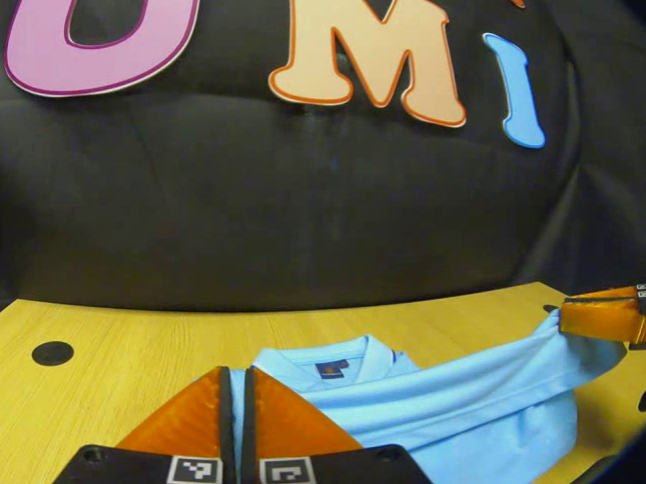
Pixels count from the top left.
is the black cloth wall at 222,200 closer than 23 centimeters to the camera no
is point 115,273 closer than 50 centimeters to the camera yes
is the wooden table at 82,411 closer than 8 centimeters to the camera no
